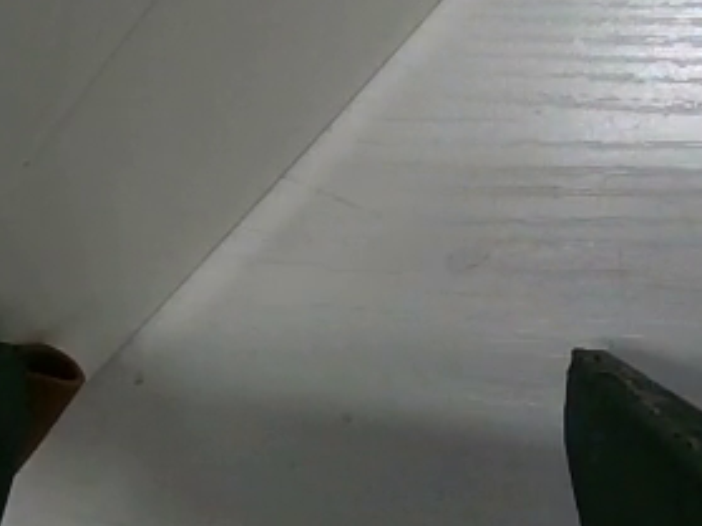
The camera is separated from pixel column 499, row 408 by 0.172 m.
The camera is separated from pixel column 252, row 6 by 0.128 m.
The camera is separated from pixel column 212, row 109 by 0.140 m.
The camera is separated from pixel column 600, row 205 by 0.164 m.
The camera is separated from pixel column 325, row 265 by 0.181 m.
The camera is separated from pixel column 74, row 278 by 0.149 m.
